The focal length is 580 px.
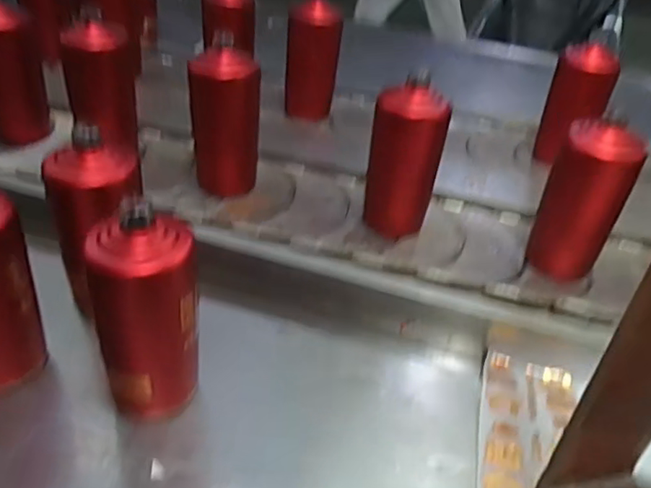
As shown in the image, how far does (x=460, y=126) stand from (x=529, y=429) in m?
0.612

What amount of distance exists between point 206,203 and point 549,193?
412 millimetres

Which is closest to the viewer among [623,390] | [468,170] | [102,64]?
[623,390]

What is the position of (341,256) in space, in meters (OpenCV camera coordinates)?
(0.019, 0.014, 0.663)

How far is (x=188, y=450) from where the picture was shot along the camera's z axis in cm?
47.3

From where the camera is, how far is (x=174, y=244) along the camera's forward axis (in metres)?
0.441

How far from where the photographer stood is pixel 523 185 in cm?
81.9

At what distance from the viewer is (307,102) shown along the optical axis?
93.5 cm

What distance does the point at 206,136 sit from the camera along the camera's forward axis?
2.297 feet

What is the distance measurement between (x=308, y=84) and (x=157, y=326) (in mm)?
576

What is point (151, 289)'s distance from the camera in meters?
0.429

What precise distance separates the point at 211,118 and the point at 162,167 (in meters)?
0.142

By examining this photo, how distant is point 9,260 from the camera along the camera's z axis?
0.472 meters

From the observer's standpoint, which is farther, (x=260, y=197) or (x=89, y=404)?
(x=260, y=197)

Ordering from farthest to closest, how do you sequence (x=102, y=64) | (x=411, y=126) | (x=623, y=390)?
(x=102, y=64), (x=411, y=126), (x=623, y=390)

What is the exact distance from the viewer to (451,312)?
0.621 metres

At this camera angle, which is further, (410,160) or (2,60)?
(2,60)

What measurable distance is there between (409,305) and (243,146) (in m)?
0.285

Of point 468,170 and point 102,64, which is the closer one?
point 102,64

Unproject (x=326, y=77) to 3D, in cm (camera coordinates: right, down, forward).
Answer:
(0.2, -26.4, 92.0)

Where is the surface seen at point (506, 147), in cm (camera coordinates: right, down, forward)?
(28.7, -15.3, 92.1)

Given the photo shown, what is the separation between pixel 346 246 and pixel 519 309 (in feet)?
0.668

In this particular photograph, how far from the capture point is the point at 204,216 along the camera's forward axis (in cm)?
69.8
